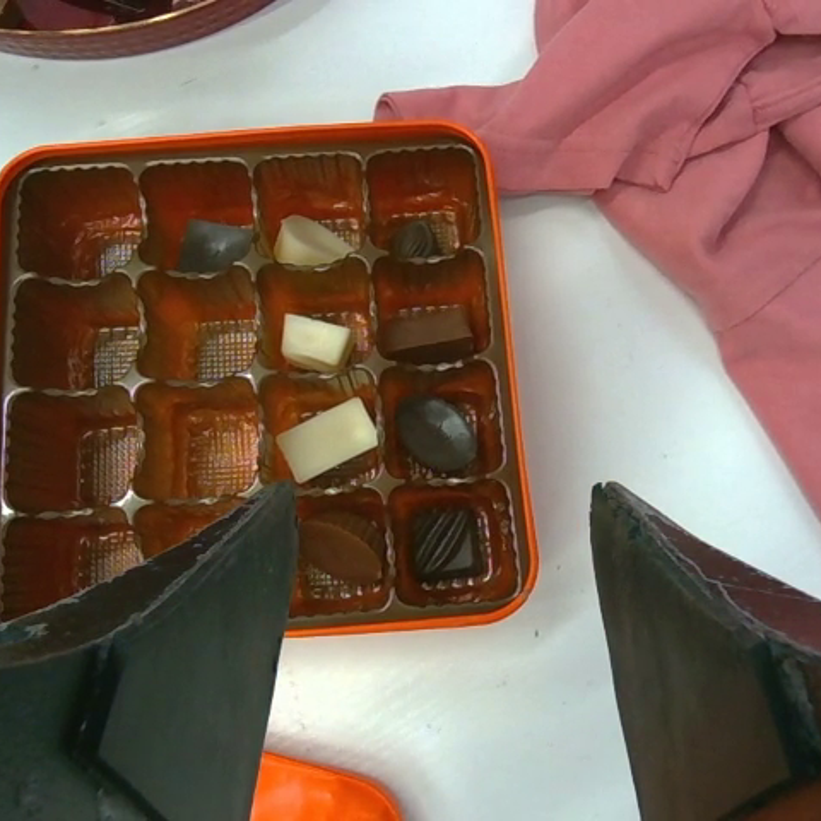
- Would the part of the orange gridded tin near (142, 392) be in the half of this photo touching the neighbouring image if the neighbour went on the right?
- No
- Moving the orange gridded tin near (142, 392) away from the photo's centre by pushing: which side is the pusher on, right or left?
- Right
